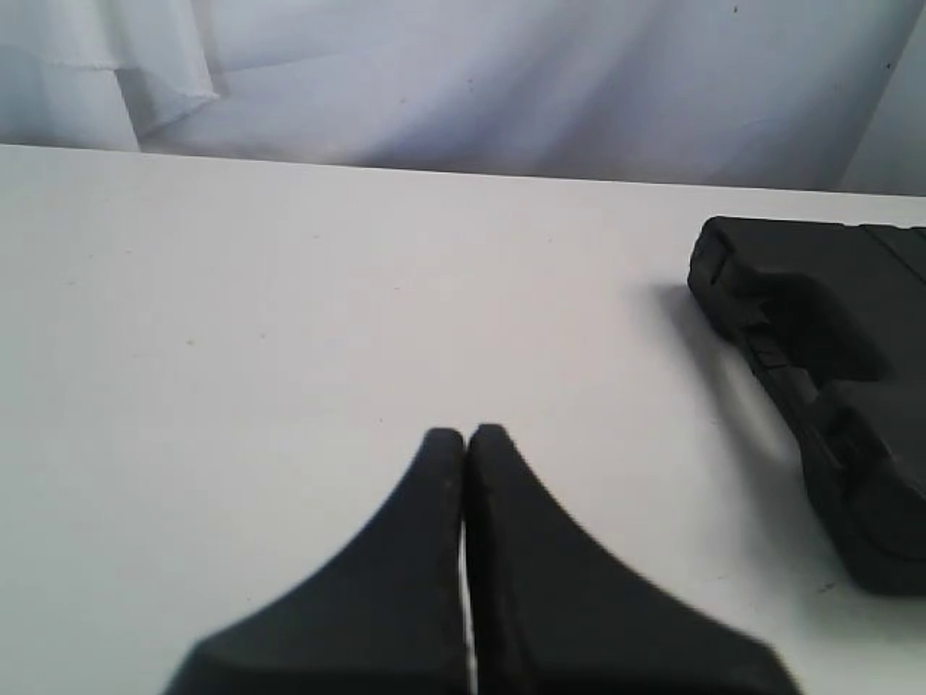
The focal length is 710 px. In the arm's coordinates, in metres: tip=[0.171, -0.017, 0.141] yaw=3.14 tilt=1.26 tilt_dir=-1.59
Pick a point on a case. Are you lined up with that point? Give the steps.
Case: pixel (832, 348)
Spot straight below the gripper: below the image
Gap right in the image ≈ 0.215 m
Gap up in the image ≈ 0.227 m
Image right, in the arm's axes = (cos(yaw), sin(yaw)) = (cos(3.14), sin(3.14)) = (-1.000, 0.002)
Image up, in the arm's axes = (-sin(yaw), cos(yaw)) = (-0.002, -1.000)
Move = gap right * image right + gap up * image up = 0.215 * (-1.000, 0.002) + 0.227 * (-0.002, -1.000) = (-0.215, -0.227) m
Goal = tip + move = (0.171, -0.017) + (-0.215, -0.227) = (-0.044, -0.244) m
Length of the move = sqrt((-0.215)^2 + (-0.227)^2) = 0.313 m
Lined up (within 0.02 m)? 0.313 >= 0.02, so no
